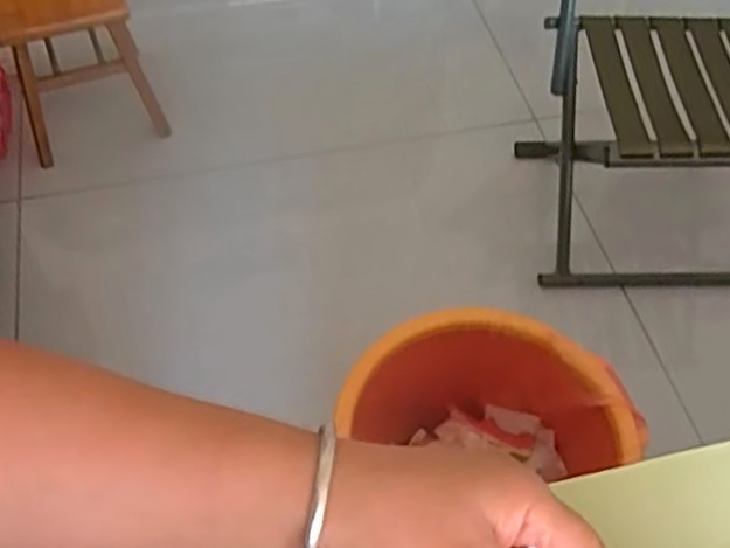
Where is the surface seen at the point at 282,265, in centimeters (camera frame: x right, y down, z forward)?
(-13.6, -1.4, 129.3)

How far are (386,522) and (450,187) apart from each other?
1.021m

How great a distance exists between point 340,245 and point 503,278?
0.905 ft

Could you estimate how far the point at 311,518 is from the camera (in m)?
0.295

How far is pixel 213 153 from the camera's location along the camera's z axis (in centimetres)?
121.3

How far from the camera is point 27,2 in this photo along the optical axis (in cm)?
106.7

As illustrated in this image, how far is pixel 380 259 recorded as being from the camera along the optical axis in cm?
129.1

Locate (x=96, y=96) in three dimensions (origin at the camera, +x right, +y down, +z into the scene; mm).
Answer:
(-393, -261, 1153)

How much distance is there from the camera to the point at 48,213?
3.864ft

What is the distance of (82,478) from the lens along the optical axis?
0.315 meters

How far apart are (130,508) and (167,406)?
43 millimetres

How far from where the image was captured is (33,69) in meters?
1.086

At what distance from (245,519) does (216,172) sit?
0.945m

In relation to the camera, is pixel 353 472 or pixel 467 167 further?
pixel 467 167

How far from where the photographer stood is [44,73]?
3.604 feet

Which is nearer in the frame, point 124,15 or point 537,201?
point 124,15

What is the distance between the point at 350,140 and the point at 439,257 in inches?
9.59

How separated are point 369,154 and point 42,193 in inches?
19.51

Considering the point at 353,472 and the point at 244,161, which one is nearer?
the point at 353,472

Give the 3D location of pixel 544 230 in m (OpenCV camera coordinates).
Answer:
(0.293, -0.071, 1.263)

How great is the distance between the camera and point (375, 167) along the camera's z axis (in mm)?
1258

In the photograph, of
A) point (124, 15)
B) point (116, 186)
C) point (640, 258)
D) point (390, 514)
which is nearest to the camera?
point (390, 514)

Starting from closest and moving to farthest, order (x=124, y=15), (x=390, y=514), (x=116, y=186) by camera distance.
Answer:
(x=390, y=514), (x=124, y=15), (x=116, y=186)
